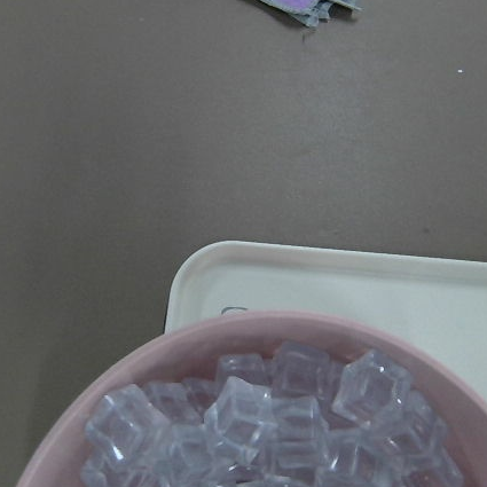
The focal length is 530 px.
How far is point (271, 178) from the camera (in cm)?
33.8
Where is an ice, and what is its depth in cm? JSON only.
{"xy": [376, 385], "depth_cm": 21.2}
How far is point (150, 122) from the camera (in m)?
0.352
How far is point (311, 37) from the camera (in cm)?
37.6
